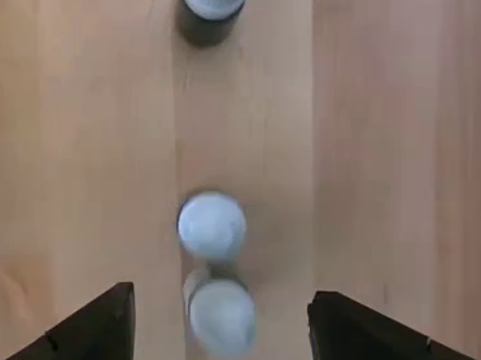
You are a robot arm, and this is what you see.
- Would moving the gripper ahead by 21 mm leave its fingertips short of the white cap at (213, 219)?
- No.
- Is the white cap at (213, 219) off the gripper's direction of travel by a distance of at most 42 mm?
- Yes.
